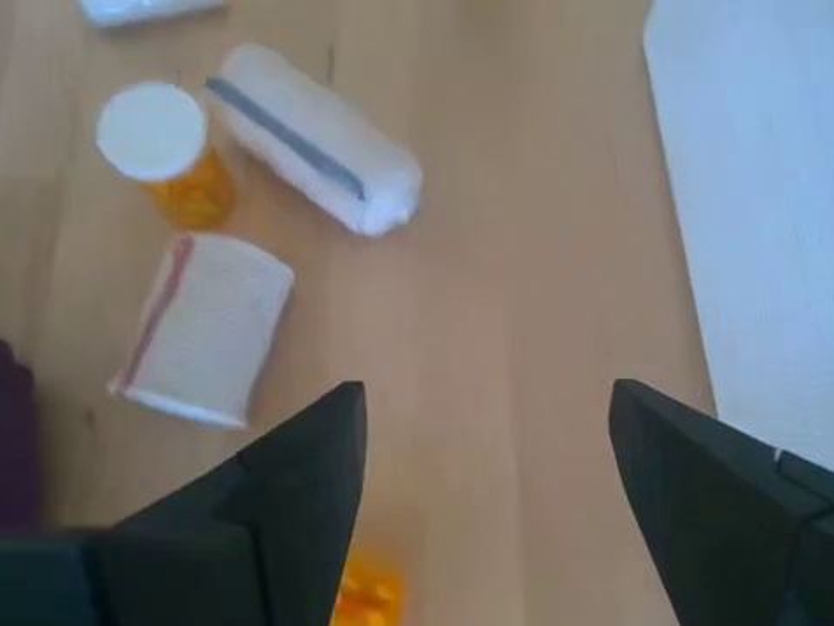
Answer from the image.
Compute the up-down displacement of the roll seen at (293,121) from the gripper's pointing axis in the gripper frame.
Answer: Jog 47 mm up.
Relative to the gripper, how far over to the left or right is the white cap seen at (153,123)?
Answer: About 137 mm to the left.
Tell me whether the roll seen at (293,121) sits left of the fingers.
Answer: yes
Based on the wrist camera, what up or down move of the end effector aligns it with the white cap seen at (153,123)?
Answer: Target offset 48 mm up.
